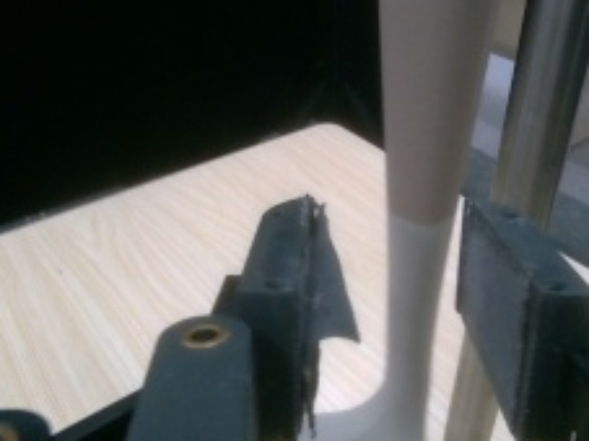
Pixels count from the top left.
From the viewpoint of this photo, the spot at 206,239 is 56.0 cm away.
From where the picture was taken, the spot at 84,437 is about 6.3 cm away.
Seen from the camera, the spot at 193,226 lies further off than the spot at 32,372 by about 13.4 cm.
